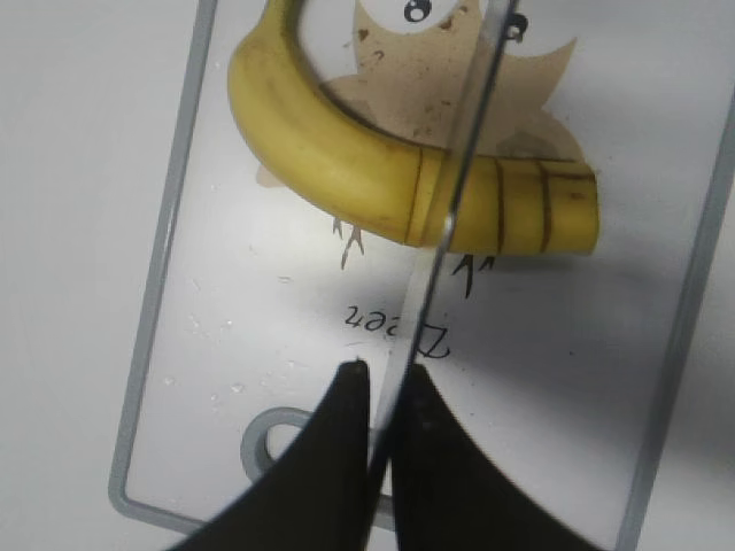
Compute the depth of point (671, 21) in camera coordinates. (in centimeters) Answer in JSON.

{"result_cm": 22}

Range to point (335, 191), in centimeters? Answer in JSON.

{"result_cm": 21}

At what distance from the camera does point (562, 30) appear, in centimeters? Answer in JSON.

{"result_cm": 22}

